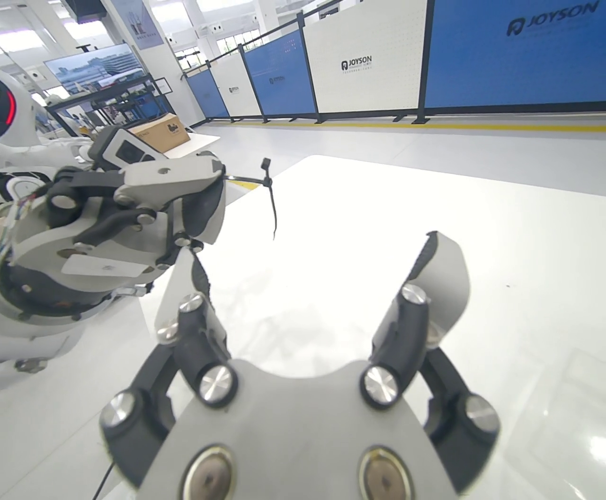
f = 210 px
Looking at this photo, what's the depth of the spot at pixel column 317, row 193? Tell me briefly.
Approximately 491 millimeters.
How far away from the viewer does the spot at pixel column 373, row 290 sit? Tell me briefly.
About 292 millimeters.
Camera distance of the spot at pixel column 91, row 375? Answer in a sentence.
It's about 1014 millimeters away.
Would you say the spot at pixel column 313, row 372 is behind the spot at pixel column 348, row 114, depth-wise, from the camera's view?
nope
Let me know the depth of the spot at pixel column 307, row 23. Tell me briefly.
2311 millimeters.
